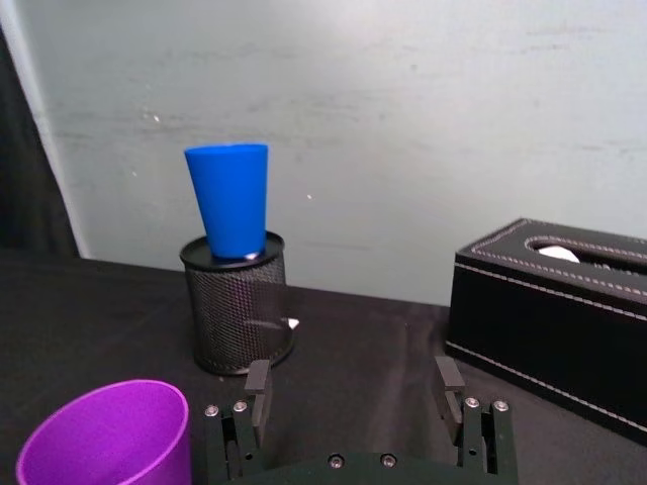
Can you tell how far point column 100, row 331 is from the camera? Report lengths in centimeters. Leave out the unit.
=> 38.9
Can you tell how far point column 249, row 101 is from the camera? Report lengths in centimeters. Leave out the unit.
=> 70.6
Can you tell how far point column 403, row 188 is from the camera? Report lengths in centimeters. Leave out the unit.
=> 66.1
